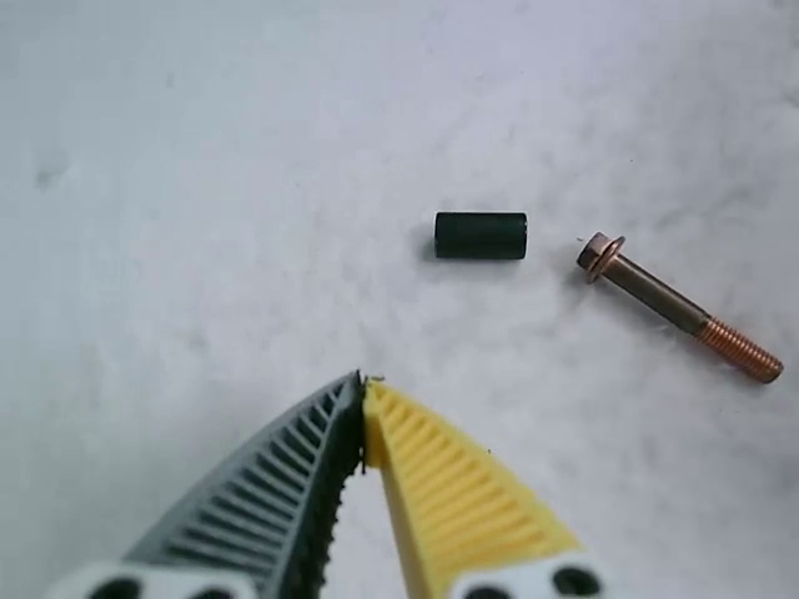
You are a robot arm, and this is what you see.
**Does moving the copper-coloured bolt at pixel (674, 306) to the image centre require increasing its x-coordinate?**
no

**If this photo were flipped vertically, which side would the copper-coloured bolt at pixel (674, 306) be on, right or left?**
right

